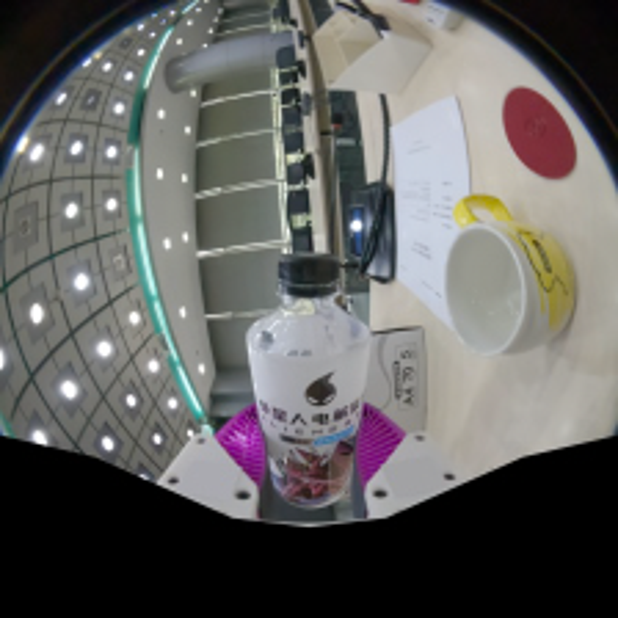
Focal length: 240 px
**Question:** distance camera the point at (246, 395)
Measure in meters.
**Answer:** The camera is 4.45 m from the point at (246, 395).

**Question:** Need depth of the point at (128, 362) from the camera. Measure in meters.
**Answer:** Maybe 2.23 m.

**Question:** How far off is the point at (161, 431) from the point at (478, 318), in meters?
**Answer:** Approximately 3.73 m.

